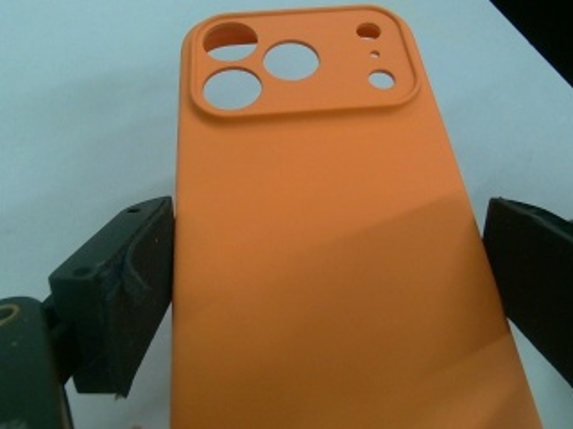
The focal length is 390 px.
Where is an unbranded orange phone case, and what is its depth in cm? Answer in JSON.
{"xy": [342, 333], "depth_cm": 7.6}
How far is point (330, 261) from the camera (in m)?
0.081
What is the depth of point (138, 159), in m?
0.177
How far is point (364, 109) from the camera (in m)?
0.097
